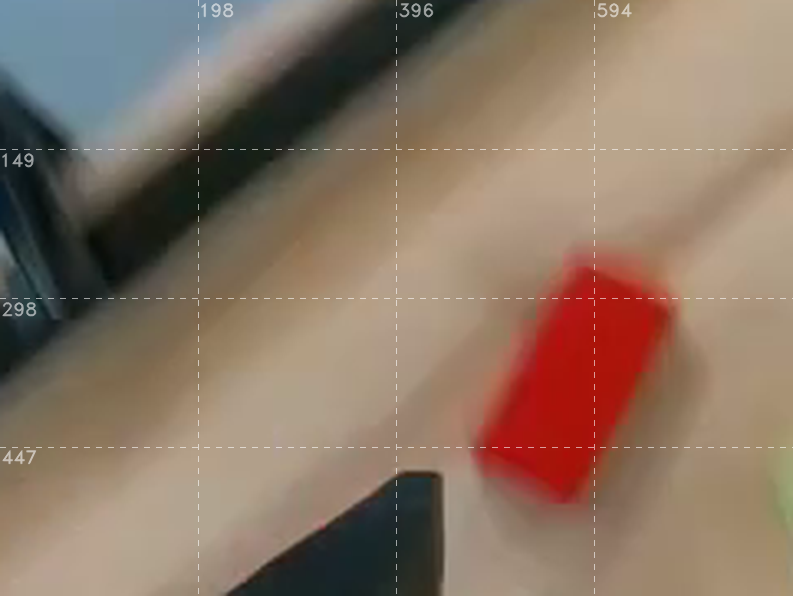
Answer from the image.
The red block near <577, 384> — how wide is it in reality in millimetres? approximately 30 mm
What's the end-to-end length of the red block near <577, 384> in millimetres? approximately 60 mm
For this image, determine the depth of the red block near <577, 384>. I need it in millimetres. approximately 261 mm
